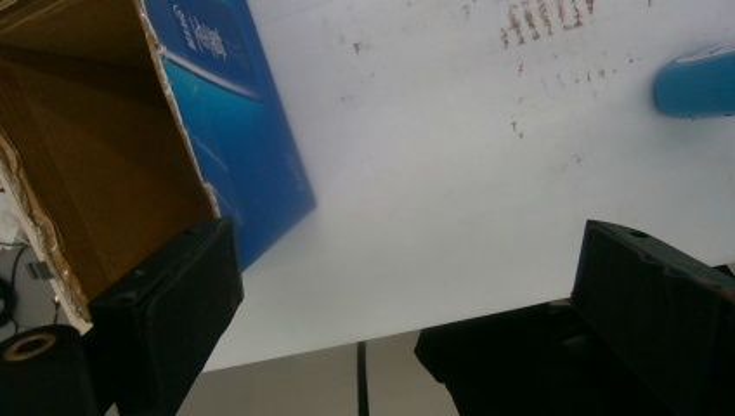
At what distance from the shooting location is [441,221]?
1.090 ft

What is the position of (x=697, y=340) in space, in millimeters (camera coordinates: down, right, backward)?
(22, 56, -63)

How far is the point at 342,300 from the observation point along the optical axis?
35.6 cm

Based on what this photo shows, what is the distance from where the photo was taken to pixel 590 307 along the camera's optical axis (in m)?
0.092

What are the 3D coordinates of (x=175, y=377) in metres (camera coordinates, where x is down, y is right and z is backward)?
(0.032, -0.035, -0.069)

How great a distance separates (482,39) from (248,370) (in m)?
1.193

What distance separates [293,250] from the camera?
35.0cm

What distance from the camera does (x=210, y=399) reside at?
121.9 centimetres

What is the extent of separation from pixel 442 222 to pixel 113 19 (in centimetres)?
27.1

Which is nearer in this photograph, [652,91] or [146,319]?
[146,319]

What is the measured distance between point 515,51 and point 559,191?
12.2 cm

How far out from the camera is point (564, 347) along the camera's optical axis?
538 millimetres

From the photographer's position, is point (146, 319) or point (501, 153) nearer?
point (146, 319)

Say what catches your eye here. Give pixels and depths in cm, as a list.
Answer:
- bottle (699, 82): 24.6 cm
- open cardboard box (104, 137): 24.4 cm

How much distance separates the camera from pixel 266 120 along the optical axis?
0.895ft

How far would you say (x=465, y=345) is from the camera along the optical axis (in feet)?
1.443

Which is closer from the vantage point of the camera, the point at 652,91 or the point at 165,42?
the point at 165,42

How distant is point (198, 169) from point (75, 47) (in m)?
0.139
